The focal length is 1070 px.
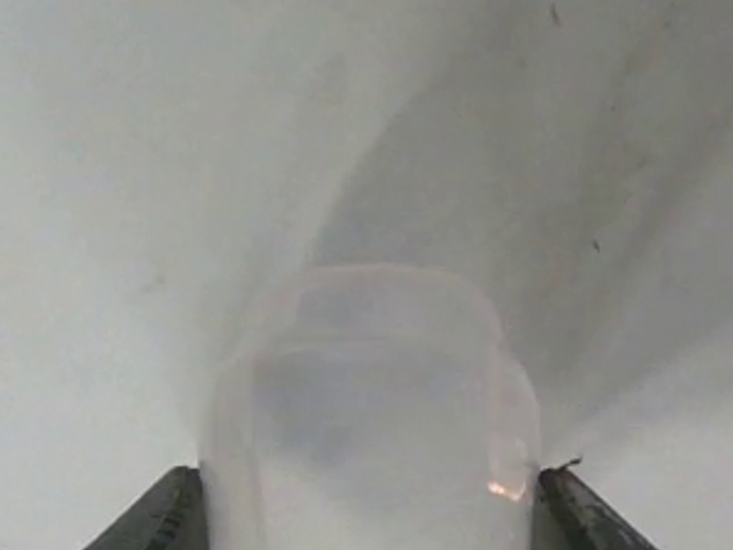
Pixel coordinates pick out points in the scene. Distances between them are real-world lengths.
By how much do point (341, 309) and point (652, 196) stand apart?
0.04 meters

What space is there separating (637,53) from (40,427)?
9.8cm

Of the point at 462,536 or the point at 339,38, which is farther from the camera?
the point at 462,536

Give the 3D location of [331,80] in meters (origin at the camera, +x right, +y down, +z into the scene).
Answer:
(-0.004, -0.025, 0.140)

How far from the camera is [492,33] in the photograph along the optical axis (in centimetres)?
13.8

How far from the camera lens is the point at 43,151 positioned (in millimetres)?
141

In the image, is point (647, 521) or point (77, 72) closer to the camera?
point (77, 72)

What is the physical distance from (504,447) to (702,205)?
4.4cm

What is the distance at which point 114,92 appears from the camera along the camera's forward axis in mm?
139

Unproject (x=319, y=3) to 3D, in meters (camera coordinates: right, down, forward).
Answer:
(-0.006, -0.034, 0.136)

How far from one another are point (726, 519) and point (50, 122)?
116 mm

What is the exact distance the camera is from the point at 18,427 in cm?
15.3

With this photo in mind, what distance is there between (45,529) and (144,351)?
3.4 centimetres

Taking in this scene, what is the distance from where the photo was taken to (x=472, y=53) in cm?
13.9

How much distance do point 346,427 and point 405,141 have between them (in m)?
0.04

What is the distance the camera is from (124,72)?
138 millimetres

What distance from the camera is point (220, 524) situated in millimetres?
157

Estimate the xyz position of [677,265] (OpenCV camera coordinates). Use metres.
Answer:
(0.044, -0.001, 0.149)

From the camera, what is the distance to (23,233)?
0.14 metres

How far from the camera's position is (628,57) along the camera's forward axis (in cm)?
14.0
